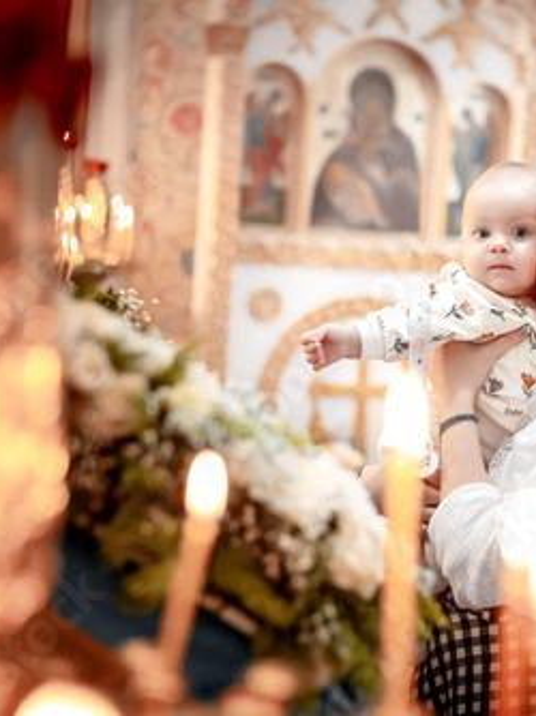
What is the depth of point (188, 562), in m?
1.007
